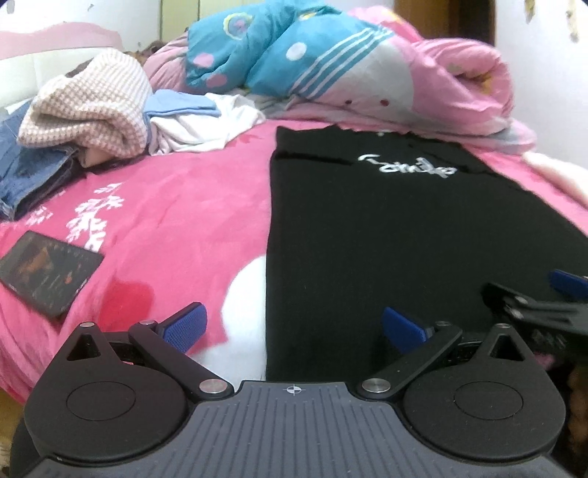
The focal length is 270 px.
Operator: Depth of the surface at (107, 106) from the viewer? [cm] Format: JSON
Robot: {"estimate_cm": 31.8}
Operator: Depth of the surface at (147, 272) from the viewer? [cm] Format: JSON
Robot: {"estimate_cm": 17.9}
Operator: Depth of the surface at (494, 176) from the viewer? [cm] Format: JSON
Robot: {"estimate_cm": 38.9}
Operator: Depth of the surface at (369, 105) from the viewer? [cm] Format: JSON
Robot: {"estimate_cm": 56.5}
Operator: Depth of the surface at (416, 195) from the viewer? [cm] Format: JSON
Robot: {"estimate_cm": 30.6}
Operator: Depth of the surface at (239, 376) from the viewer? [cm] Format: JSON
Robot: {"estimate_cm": 13.7}
